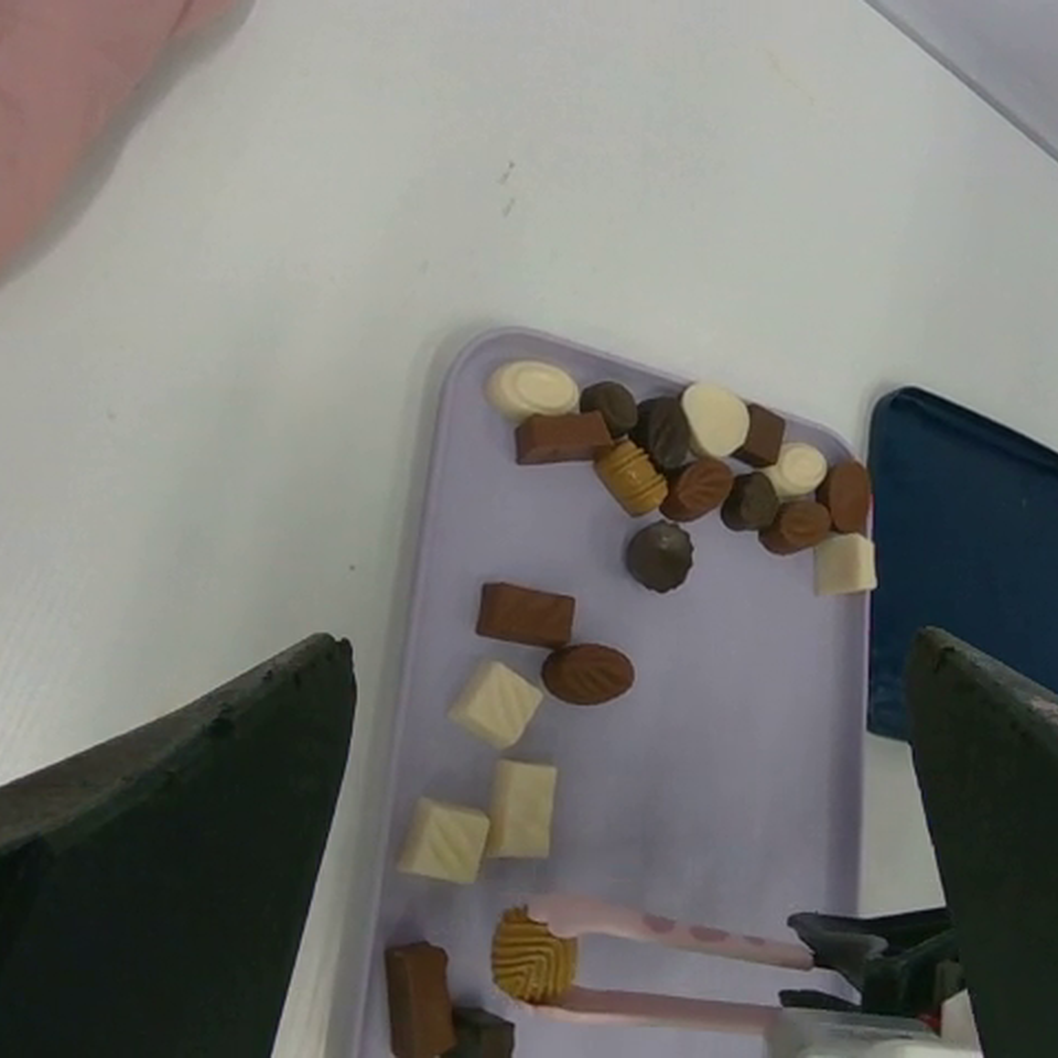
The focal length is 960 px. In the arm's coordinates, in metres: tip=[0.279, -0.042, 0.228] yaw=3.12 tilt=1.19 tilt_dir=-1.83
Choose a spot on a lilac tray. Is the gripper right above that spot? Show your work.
Lilac tray: pixel (710, 783)
Spot straight below the gripper: (320, 715)
Gap right in the picture: about 0.164 m
Gap up in the picture: about -0.025 m
Picture right, in the arm's axes = (cos(yaw), sin(yaw)) = (cos(3.12), sin(3.12)) = (-1.000, 0.022)
Picture up, in the arm's axes = (-sin(yaw), cos(yaw)) = (-0.022, -1.000)
Move = gap right * picture right + gap up * picture up = 0.164 * (-1.000, 0.022) + (-0.025) * (-0.022, -1.000) = (-0.163, 0.029) m
Target = tip + move = (0.279, -0.042) + (-0.163, 0.029) = (0.116, -0.013) m
Distance to move = sqrt((-0.163)^2 + 0.029^2) = 0.166 m
Lined up (within 0.02 m)? 0.166 >= 0.02, so no
